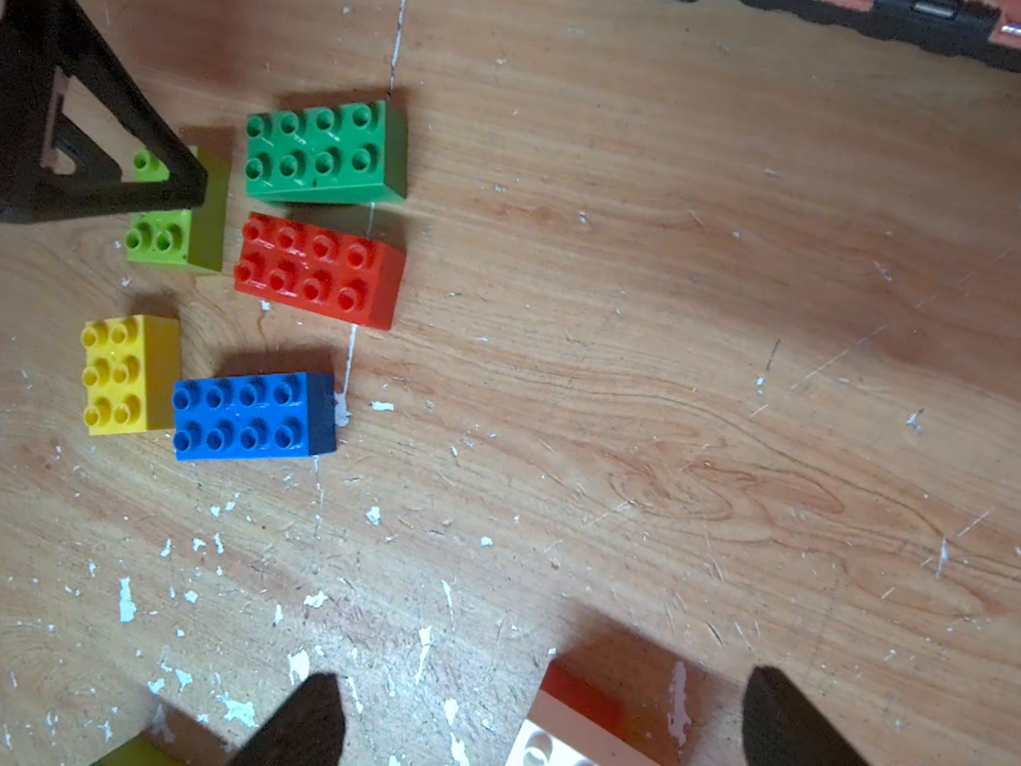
Wiping the photo from its right edge toward its left edge, which gets reached sooner, the yellow brick at (129, 347) or the green brick at (322, 154)? the green brick
Which side of the green brick at (322, 154), right or left in the camera view, faces away from the yellow brick at (129, 347)? right
